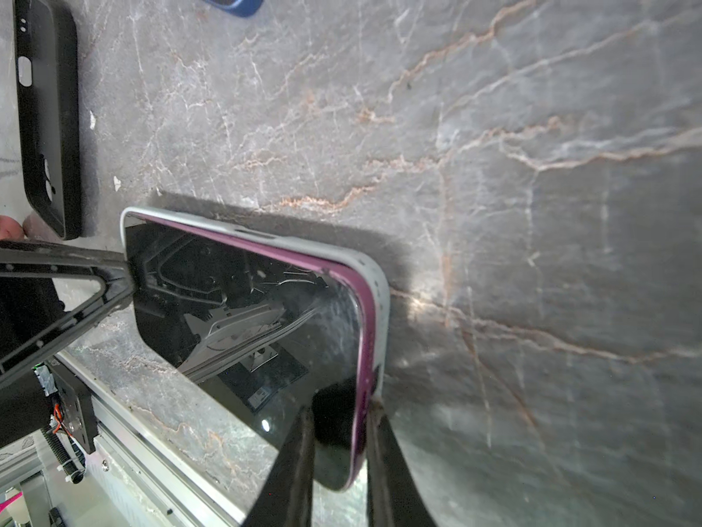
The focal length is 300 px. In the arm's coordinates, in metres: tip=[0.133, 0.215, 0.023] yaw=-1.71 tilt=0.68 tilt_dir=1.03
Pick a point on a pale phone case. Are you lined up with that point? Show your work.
Pale phone case: pixel (381, 319)
Going straight down, the gripper lands at: (335, 422)
Offset right in the picture ≈ 0.010 m
Offset up in the picture ≈ 0.033 m
Picture right, in the arm's axes = (cos(yaw), sin(yaw)) = (cos(-1.71), sin(-1.71)) = (-0.139, -0.990)
Picture up, in the arm's axes = (-sin(yaw), cos(yaw)) = (0.990, -0.139)
Move = offset right × picture right + offset up × picture up = 0.010 × (-0.139, -0.990) + 0.033 × (0.990, -0.139) = (0.031, -0.014) m
Goal = tip + move = (0.133, 0.215) + (0.031, -0.014) = (0.164, 0.201) m
Length of the move = √(0.031² + (-0.014)²) = 0.034 m
Lined up (within 0.02 m)? 0.034 ≥ 0.02, so no
